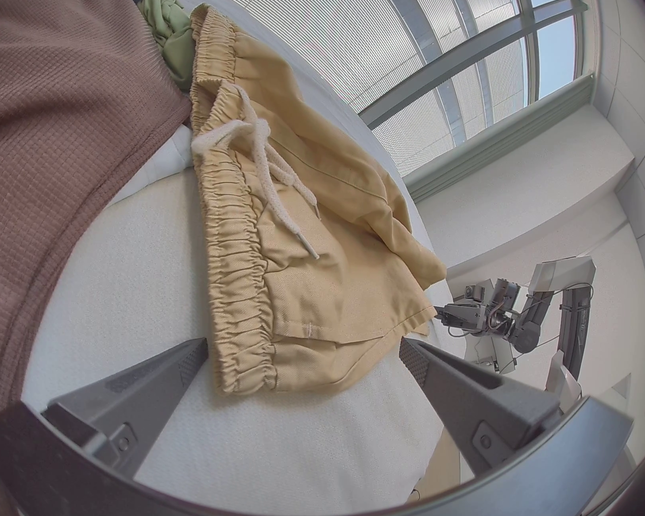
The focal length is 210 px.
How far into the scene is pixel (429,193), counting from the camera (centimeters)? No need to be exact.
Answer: around 195 centimeters
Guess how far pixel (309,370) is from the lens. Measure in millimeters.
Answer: around 114 millimeters
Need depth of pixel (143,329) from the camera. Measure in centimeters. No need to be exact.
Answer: around 6 centimeters
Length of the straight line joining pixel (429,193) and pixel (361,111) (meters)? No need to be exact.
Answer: around 1.14 meters
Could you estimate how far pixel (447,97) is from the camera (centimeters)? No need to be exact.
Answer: around 112 centimeters
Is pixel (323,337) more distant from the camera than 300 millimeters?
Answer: no
